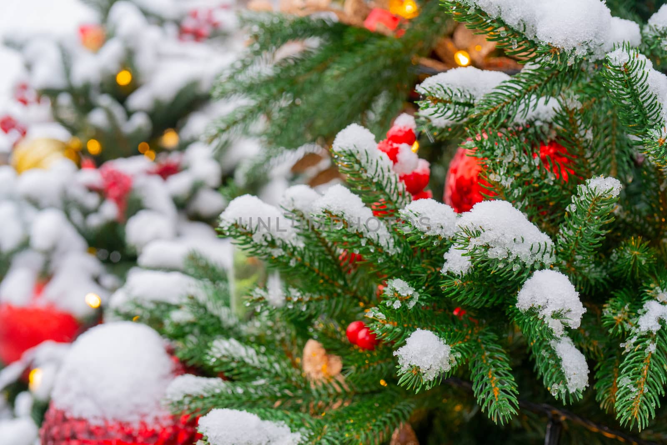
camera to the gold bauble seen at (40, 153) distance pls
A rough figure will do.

Maybe 29 in.

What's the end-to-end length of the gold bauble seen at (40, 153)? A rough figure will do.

close to 3 in

